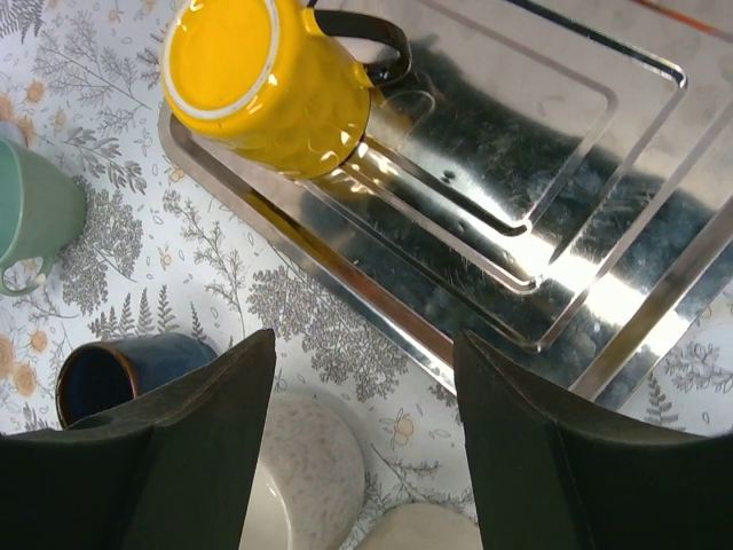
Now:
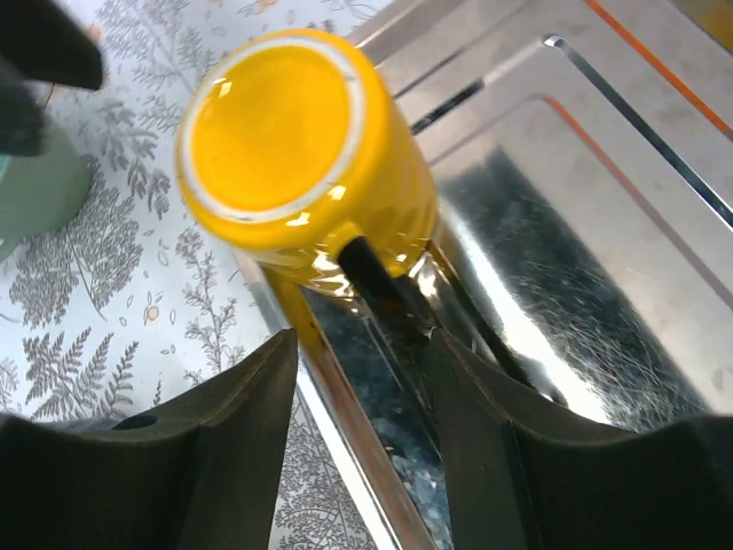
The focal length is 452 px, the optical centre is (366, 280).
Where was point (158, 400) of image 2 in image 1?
[195, 315]
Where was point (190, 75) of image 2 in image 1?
[120, 82]
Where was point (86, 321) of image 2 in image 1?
[124, 290]
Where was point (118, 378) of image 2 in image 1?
[163, 315]
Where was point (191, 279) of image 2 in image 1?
[183, 223]
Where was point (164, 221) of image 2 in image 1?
[147, 194]
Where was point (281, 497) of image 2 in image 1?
[300, 332]
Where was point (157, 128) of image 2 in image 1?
[114, 132]
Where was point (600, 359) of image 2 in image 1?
[464, 135]
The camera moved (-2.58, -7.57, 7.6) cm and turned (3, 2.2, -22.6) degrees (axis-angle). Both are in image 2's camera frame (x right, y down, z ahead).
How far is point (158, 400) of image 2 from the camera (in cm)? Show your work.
In image 1: (195, 315)
Lens distortion: small
With the camera's turn undone = (195, 315) rotated by (-3, -2.2, 22.6) degrees = (170, 266)
Parallax in y = 266 − 400 = -134 px
Pixels from centre = 266 − 280 = -14 px
Depth = (focal length × move down − pixels from centre × move ahead) ÷ parallax = (452 × (-7.57) − (-14) × 7.6) ÷ (-134) = (-3421.64 − (-106.4)) ÷ (-134) = -3315.24 ÷ (-134) = 24.7 cm
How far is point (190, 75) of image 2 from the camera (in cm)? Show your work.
In image 1: (120, 82)
Lens distortion: small
With the camera's turn undone = (120, 82) rotated by (-3, -2.2, 22.6) degrees = (195, 25)
Parallax in y = 25 − 75 = -50 px
Pixels from centre = 25 − 280 = -255 px
Depth = (focal length × move down − pixels from centre × move ahead) ÷ parallax = (452 × (-7.57) − (-255) × 7.6) ÷ (-50) = (-3421.64 − (-1938)) ÷ (-50) = -1483.64 ÷ (-50) = 29.7 cm
